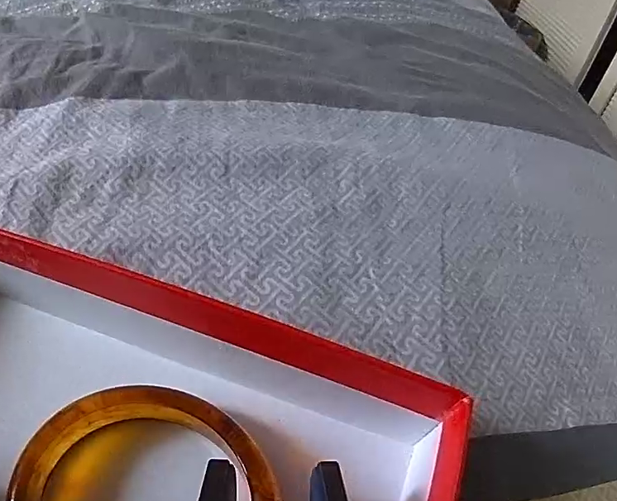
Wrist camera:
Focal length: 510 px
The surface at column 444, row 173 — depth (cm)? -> Maybe 24.1cm.
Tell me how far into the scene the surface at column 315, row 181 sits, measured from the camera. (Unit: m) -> Maybe 0.216m.
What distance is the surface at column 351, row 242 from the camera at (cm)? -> About 19.7cm.
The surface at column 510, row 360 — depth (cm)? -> 17.6cm.
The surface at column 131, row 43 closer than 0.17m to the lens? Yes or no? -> no
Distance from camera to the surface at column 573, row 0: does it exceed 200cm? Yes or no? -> no
